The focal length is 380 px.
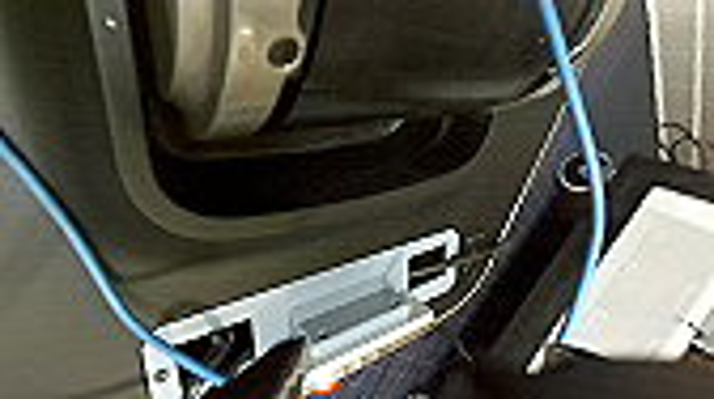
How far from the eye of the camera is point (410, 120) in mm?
270

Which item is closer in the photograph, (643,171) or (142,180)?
(142,180)

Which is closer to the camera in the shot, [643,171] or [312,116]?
[312,116]

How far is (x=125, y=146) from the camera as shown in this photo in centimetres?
12.4

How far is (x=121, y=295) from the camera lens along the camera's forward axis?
0.526 ft

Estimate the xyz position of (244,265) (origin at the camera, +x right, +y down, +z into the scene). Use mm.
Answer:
(-53, 27, 189)

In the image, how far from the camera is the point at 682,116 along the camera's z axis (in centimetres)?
129.6

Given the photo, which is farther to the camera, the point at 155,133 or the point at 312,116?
the point at 155,133

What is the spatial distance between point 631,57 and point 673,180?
1.442 ft

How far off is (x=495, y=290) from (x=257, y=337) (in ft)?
3.357

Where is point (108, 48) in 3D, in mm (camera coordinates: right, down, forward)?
(-71, -48, 111)

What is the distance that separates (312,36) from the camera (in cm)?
9.4

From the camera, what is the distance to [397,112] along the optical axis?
14.4 centimetres

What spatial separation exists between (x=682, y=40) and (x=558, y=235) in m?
0.645

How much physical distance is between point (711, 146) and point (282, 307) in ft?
5.634

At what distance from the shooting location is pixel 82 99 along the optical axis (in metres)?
0.126

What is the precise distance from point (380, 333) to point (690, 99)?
5.030 feet

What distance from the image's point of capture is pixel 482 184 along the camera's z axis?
286 mm

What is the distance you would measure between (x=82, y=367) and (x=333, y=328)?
0.116 meters

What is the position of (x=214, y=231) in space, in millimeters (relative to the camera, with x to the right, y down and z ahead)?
(-55, 8, 153)

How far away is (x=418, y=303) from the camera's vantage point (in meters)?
0.246

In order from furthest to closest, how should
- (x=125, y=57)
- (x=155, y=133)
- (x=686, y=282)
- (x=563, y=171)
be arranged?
(x=563, y=171)
(x=686, y=282)
(x=155, y=133)
(x=125, y=57)

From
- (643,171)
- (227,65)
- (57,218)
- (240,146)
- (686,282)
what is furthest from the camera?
(643,171)
